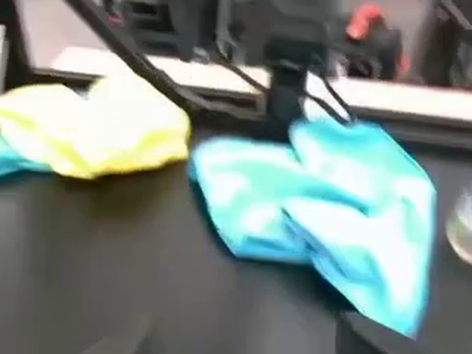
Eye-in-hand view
How far from the camera would you say the yellow cloth is?
49.8cm

Report the point-to-point distance between the yellow cloth at [117, 130] and the towel at [307, 204].
21.0cm

